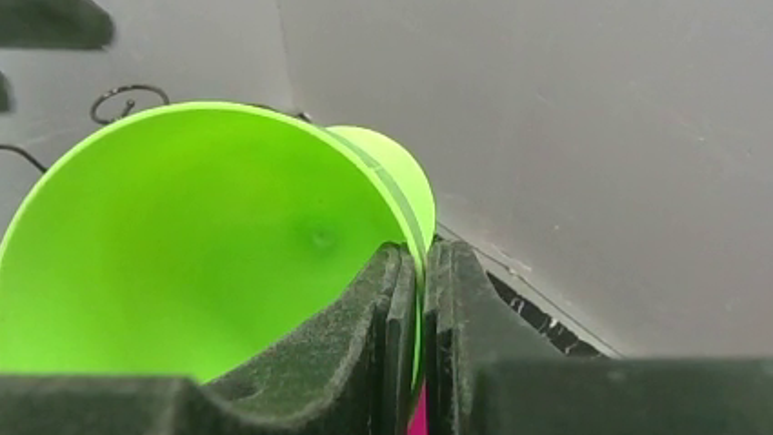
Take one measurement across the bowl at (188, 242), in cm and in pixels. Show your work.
True size: about 7.8 cm
Edges: (6, 233), (428, 252)
Apparent size = sqrt((428 - 6)^2 + (252 - 233)^2) = 422 px
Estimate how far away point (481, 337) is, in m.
0.090
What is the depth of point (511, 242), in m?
0.844
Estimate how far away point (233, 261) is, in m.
0.175
